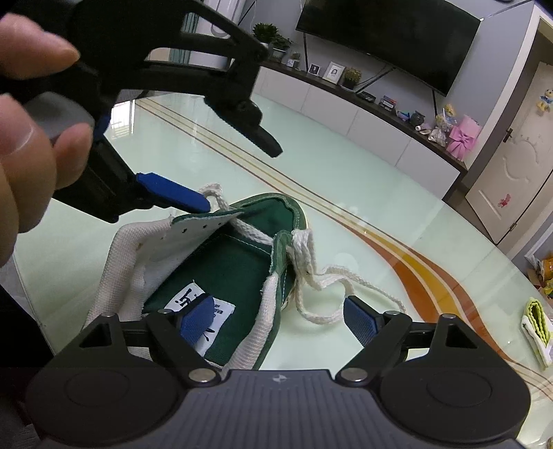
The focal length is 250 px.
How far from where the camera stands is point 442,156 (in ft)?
5.04

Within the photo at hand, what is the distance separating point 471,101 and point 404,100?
22.99 inches

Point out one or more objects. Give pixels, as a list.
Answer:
- pale green glass table [345, 193]

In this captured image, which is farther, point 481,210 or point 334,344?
point 481,210

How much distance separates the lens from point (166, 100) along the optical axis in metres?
0.57

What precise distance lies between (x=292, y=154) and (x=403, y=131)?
58.35 inches

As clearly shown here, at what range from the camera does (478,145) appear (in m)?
1.47

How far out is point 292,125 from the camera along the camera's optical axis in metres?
0.66

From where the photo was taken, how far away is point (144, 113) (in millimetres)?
496

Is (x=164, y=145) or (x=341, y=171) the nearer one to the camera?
(x=164, y=145)

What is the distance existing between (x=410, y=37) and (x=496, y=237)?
6.594 feet

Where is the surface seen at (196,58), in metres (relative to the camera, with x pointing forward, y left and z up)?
(1.874, 0.740, 1.647)

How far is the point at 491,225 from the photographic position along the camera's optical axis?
202.4cm

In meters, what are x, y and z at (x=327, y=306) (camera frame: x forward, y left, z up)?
(0.279, -0.054, -0.074)

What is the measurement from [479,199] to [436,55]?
5.466 ft

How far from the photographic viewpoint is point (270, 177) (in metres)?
0.45

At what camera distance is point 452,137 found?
61.30 inches

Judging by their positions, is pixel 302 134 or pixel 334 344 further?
pixel 302 134
